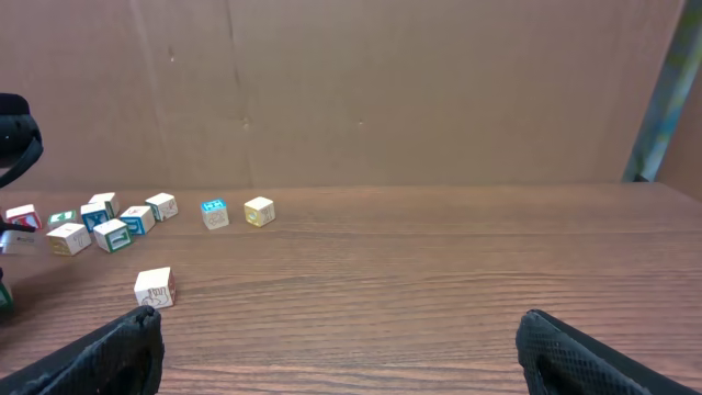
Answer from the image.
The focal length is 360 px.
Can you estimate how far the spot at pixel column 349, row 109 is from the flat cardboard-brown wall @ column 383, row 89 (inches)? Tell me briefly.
Around 2.5 inches, point to point.
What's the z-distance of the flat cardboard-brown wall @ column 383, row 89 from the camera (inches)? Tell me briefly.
Estimated at 22.5 inches.
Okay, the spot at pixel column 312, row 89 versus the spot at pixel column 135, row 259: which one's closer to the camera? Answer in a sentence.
The spot at pixel column 135, row 259 is nearer.
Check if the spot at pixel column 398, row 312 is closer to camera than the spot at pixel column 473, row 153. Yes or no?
Yes
